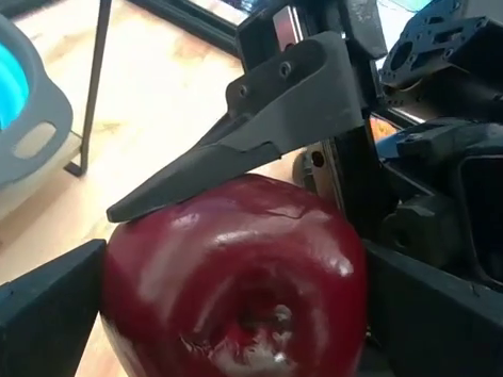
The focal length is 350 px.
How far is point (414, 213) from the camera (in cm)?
11.0
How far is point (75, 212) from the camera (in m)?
0.304
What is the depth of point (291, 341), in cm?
8.3
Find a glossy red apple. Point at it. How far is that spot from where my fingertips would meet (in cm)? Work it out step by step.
Where the fingertips would meet: pixel (234, 255), depth ≈ 11.0 cm
Glossy red apple: pixel (239, 282), depth ≈ 8.2 cm
Ahead = object depth - fingertip depth = 8.2 - 11.0 = -2.8 cm
Right of the fingertips ≈ -0.1 cm
Down from the fingertips ≈ 0.2 cm
Total distance = sqrt(ahead^2 + right^2 + down^2) = sqrt((-2.8)^2 + (-0.1)^2 + 0.2^2) = 2.8 cm
